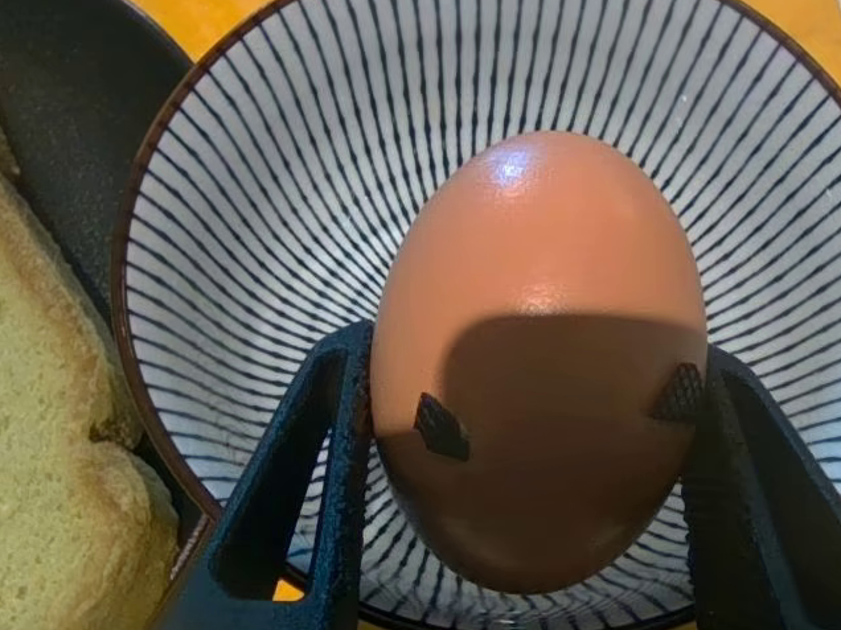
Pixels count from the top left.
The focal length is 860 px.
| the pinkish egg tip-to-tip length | 6 centimeters |
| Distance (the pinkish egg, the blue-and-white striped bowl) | 7 centimeters |
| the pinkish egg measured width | 4 centimeters |
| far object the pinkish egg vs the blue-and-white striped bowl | The blue-and-white striped bowl |
